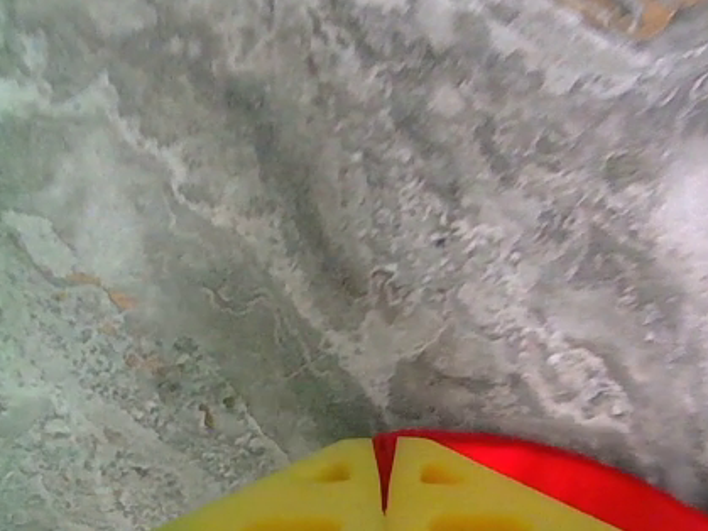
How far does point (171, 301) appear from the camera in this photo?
3.94 inches

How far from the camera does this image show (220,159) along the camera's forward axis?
0.096 metres

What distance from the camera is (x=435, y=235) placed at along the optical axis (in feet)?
0.327

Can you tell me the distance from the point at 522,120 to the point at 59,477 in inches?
3.52

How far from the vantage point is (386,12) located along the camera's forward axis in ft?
0.304

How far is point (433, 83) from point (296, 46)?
20 millimetres

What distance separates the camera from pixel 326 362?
10.3 centimetres

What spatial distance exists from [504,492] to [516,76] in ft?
0.188

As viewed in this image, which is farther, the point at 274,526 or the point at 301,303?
the point at 301,303

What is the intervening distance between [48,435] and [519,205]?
0.080 m

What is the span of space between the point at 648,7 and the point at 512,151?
0.029 metres

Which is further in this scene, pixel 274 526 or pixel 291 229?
pixel 291 229

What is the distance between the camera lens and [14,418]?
10.3 centimetres

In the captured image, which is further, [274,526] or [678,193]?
[678,193]

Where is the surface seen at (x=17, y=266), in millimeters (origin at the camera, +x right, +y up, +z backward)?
(-49, 0, -98)

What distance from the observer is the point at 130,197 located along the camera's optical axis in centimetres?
9.7

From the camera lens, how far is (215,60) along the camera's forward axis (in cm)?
9.3

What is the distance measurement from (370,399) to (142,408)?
35mm

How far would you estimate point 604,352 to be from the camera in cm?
10.5

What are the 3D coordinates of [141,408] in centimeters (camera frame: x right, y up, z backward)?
(-3.3, -2.2, -10.3)

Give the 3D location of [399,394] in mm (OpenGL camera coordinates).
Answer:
(7, -20, -105)
